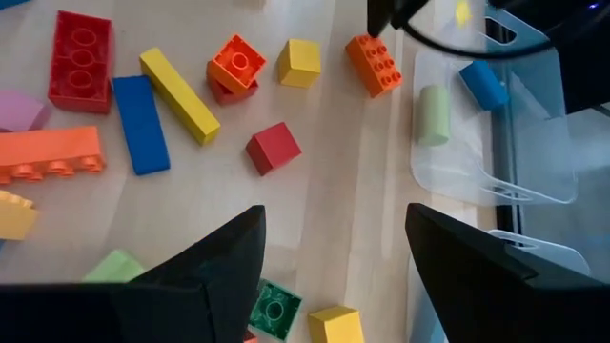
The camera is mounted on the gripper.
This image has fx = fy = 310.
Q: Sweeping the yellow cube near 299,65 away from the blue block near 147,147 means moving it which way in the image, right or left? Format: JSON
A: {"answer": "right"}
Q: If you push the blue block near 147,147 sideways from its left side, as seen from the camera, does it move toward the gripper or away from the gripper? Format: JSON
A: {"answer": "toward the gripper"}
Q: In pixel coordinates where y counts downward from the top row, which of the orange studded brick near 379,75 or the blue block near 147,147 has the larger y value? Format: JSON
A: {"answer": "the blue block"}
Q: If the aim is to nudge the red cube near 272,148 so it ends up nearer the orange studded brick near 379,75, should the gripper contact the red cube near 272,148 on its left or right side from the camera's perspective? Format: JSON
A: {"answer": "left"}
